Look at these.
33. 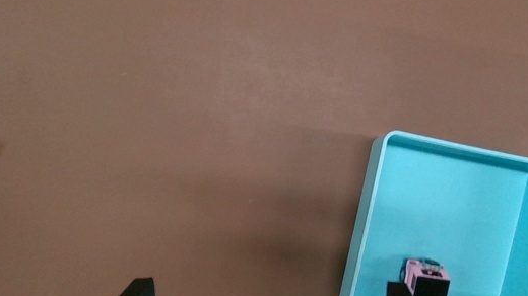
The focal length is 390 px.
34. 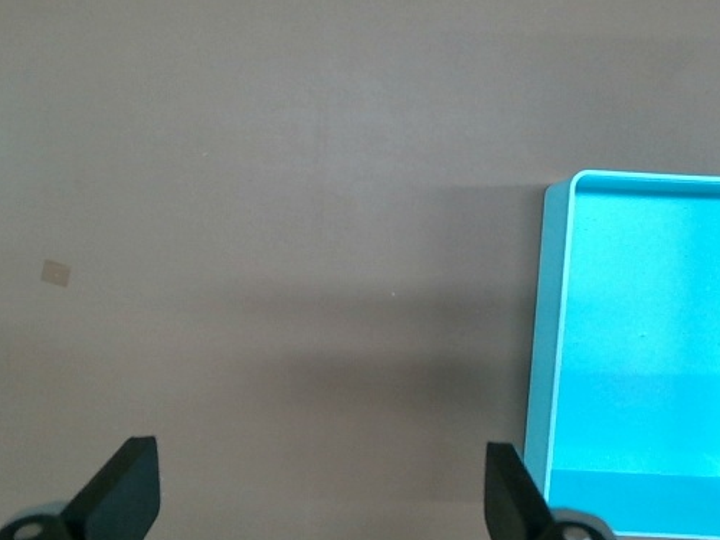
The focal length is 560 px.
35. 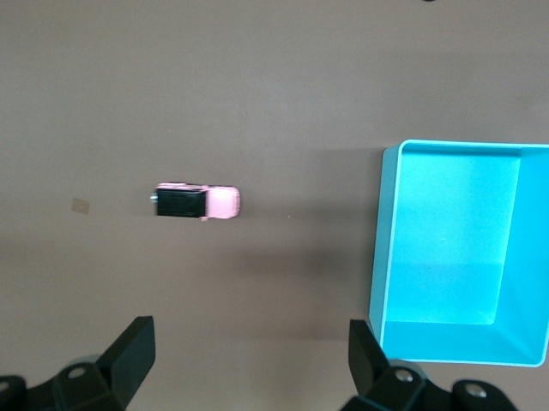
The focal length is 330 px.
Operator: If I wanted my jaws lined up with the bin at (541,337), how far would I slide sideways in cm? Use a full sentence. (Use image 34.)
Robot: The left/right gap between the gripper fingers and the bin at (541,337) measures 18.7 centimetres to the right.
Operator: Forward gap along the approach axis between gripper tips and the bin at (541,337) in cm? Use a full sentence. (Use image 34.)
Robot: Projected onto the approach axis, the distance from the fingertips to the bin at (541,337) comes to 37.4 centimetres.
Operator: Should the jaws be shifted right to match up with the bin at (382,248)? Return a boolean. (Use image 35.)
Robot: true
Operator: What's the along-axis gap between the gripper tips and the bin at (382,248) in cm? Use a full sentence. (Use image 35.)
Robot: Along the gripper's pointing direction, the bin at (382,248) lies ahead of the fingertips by 33.9 centimetres.
